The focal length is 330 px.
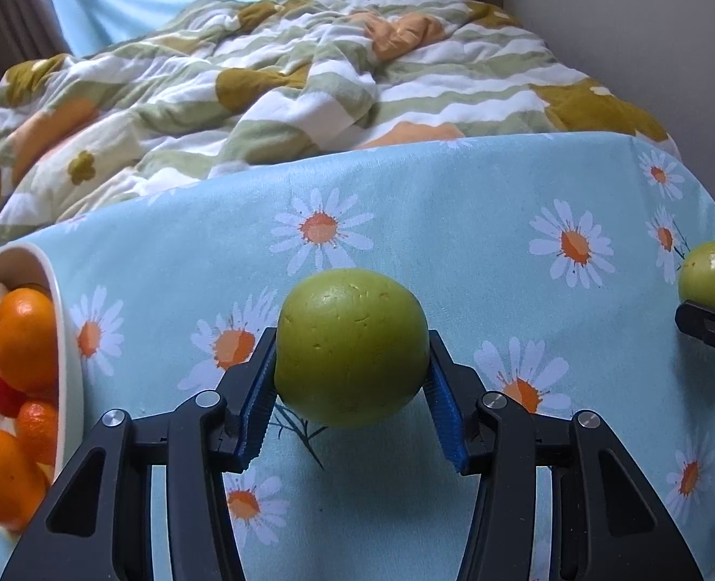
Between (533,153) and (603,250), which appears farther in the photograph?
(533,153)

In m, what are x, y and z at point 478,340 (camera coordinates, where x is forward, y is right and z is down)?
(0.146, 0.056, 0.024)

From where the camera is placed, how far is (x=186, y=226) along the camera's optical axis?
175 mm

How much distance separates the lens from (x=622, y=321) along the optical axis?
14.4cm

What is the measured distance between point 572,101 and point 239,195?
50.1 cm

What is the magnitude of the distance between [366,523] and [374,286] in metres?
0.102

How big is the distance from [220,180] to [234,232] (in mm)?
45

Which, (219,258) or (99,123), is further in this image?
(99,123)

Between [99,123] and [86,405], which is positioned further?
[99,123]

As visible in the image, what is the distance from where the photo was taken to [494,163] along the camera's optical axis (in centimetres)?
18.9

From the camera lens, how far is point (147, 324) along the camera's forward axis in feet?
0.496

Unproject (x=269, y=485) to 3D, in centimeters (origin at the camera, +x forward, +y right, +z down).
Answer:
(12.2, -3.7, 8.5)

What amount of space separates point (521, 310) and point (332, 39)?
23.34 inches

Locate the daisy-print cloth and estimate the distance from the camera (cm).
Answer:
(463,203), 17.6 cm

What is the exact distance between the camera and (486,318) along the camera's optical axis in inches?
5.89

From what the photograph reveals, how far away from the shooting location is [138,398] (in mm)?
135

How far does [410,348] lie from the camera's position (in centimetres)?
9.2

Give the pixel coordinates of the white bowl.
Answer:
[65, 354]

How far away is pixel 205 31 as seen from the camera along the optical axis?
0.605 m
